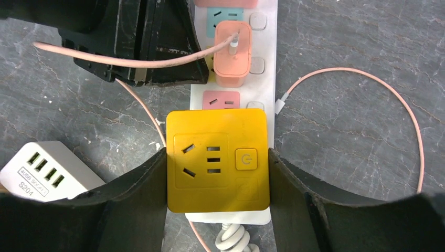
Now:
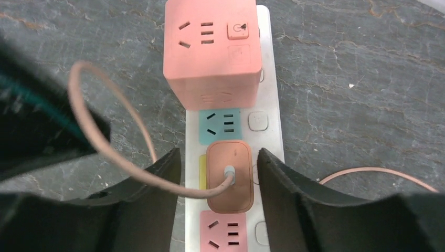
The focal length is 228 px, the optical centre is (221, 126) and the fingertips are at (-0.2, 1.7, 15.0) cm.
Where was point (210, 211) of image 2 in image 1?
[212, 90]
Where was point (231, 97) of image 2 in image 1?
out of view
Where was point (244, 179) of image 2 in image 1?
[244, 51]
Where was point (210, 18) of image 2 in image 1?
out of view
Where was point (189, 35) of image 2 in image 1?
out of view
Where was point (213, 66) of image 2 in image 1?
out of view
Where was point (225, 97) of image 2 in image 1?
out of view
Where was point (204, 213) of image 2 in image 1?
[207, 92]
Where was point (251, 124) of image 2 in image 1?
[252, 22]
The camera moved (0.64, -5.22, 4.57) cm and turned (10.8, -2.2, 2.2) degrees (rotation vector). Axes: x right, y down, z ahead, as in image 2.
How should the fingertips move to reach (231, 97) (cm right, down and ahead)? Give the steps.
In image 1: out of view, so can't triangulate
Depth by eye ≈ 16.2 cm
Right of the camera = (x - centre x) × depth / focal length = (231 - 221) × 16.2 / 228 = 0.7 cm
Down from the camera = (y - centre y) × depth / focal length = (97 - 126) × 16.2 / 228 = -2.1 cm
From the fingertips = (right, down, depth) - fingertips = (0.7, -2.1, 16.2) - (-0.2, 1.7, 15.0) = (0.9, -3.8, 1.2) cm
Would the fingertips close on that exact spot? no
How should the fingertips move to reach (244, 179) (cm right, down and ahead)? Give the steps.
In image 1: (244, 51)
Lens distortion: small
Without the rotation = (244, 51) rotated by (-10.8, 2.2, -2.2) degrees = (250, 95)
Parallax in y = 95 - 179 = -84 px
Pixels from centre = 95 - 126 = -31 px
Depth = (focal length × move down - pixels from centre × move ahead) / parallax = (228 × (-5.22) - (-31) × 4.57) / (-84) = (-1190.16 - (-141.67)) / (-84) = -1048.49 / (-84) = 12.5 cm
Right of the camera = (x - centre x) × depth / focal length = (244 - 221) × 12.5 / 228 = 1.3 cm
Down from the camera = (y - centre y) × depth / focal length = (179 - 126) × 12.5 / 228 = 2.9 cm
From the fingertips = (right, down, depth) - fingertips = (1.3, 2.9, 12.5) - (-0.2, 1.7, 15.0) = (1.5, 1.2, -2.5) cm
Would the fingertips close on that exact spot? maybe
